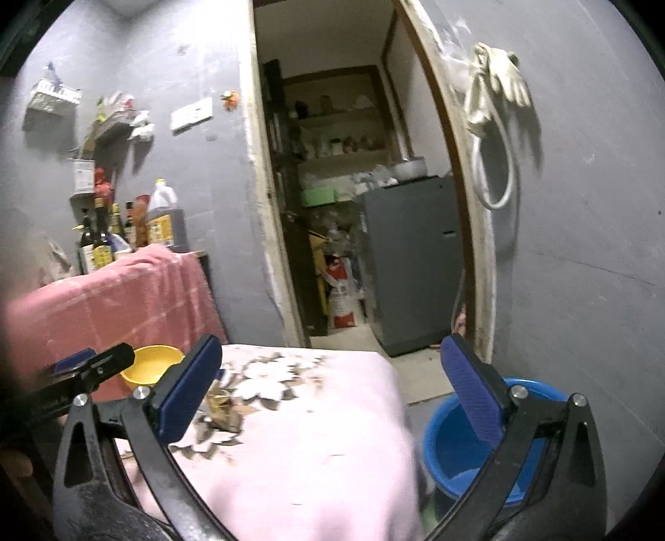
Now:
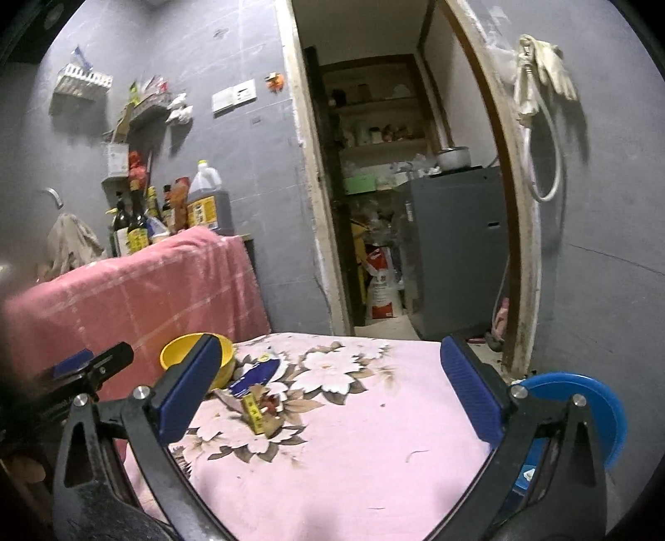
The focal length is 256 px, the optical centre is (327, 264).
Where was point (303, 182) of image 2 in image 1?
[253, 199]
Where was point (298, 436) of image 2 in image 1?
[236, 438]
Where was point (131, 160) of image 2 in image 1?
[96, 176]
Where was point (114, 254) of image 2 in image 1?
[81, 270]
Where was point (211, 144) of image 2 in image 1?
[169, 161]
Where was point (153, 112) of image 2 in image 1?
[118, 130]
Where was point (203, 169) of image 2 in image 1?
[161, 188]
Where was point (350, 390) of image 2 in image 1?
[283, 397]
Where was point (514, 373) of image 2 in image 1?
hidden
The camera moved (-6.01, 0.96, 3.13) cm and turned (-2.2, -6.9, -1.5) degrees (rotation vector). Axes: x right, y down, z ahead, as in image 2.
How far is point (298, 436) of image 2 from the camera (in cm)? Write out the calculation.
Match in image 1: (236, 438)
Lens distortion: too large to triangulate
Estimated depth ≈ 26.4 cm
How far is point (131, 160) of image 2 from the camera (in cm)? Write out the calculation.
Match in image 1: (96, 176)
Lens distortion: too large to triangulate
Estimated depth ≈ 74.1 cm
